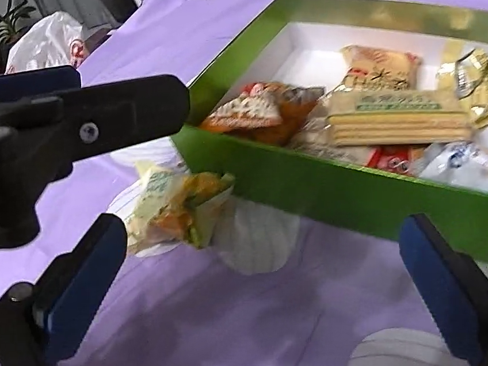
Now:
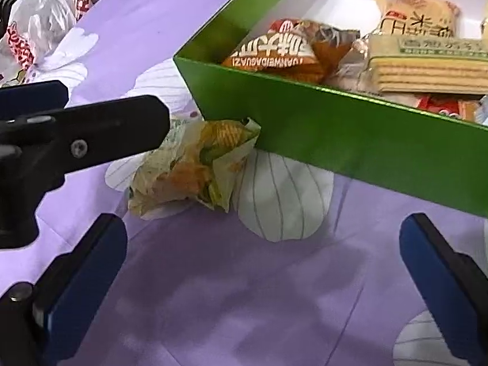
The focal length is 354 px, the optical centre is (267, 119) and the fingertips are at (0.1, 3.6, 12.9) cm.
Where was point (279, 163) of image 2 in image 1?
[252, 208]
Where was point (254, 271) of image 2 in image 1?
[231, 300]
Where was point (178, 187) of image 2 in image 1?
[166, 230]
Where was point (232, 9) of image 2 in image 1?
[213, 70]
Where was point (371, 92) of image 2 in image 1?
[330, 145]
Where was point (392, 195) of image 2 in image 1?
[350, 233]
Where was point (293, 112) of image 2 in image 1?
[261, 167]
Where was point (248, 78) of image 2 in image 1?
[223, 140]
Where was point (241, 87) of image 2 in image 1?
[217, 146]
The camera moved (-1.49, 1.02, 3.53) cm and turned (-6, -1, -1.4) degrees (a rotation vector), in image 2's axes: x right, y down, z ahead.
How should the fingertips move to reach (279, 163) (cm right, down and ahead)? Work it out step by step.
Match in image 1: (252, 208)
Lens distortion: small
Corrected for the turn = (252, 208) rotated by (6, 1, 1.4) degrees = (257, 169)
Shift in x = 257 − 279 = -22 px
Pixels from centre = 257 − 267 = -10 px
Depth = (focal length × move right − pixels from centre × move ahead) / shift = (354 × (-1.49) − (-10) × 3.53) / (-22) = (-527.46 − (-35.3)) / (-22) = -492.16 / (-22) = 22.4 cm
Right of the camera = (x − centre x) × depth / focal length = (279 − 267) × 22.4 / 354 = 0.8 cm
Down from the camera = (y − centre y) × depth / focal length = (163 − 119) × 22.4 / 354 = 2.8 cm
Offset = (right, down, depth) − fingertips = (0.8, 2.8, 22.4) − (0.1, 3.6, 12.9) = (0.7, -0.8, 9.5) cm
Between the fingers? no
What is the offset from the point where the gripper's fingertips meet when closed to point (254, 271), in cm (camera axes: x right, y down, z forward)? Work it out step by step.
Match in image 1: (231, 300)
Lens distortion: too large to triangulate
Depth by eye ≈ 17.7 cm
Right of the camera ≈ -0.7 cm
Down from the camera ≈ 8.1 cm
Offset = (right, down, depth) − fingertips = (-0.7, 8.1, 17.7) − (0.1, 3.6, 12.9) = (-0.8, 4.5, 4.8) cm
Between the fingers? no
